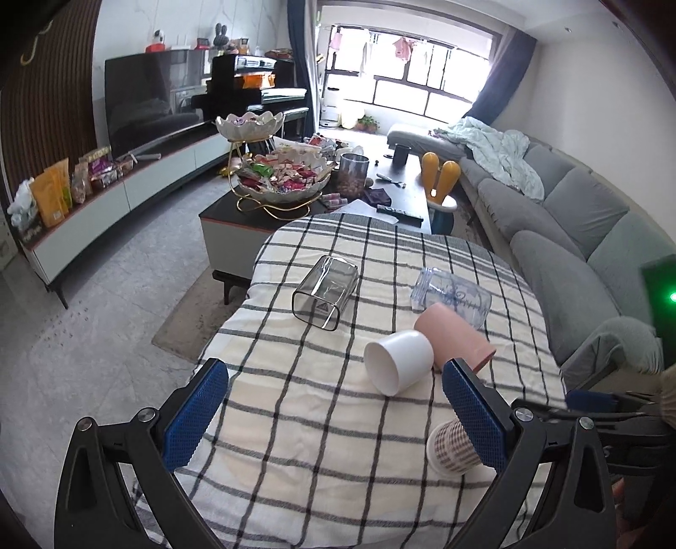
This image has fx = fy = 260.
(1) Tell me the distance from the viewpoint to the point at (389,383). Roughly is fine.
Solution: 11 in
(2) Figure out whether the pink cup or the point at (509,178) is nearer the camera. If something is missing from the image, reply None.
Solution: the pink cup
(3) Point to a white cup. If something is missing from the image, reply None.
Solution: (397,360)
(4) Measure the straight-line distance from the point at (212,450) to the point at (354,180). Roughly is fine.
Solution: 32 in
(5) Find the round table. Give the pixel, then the depth in inches. If something is missing from the image, reply None.
Solution: (312,443), 9 in
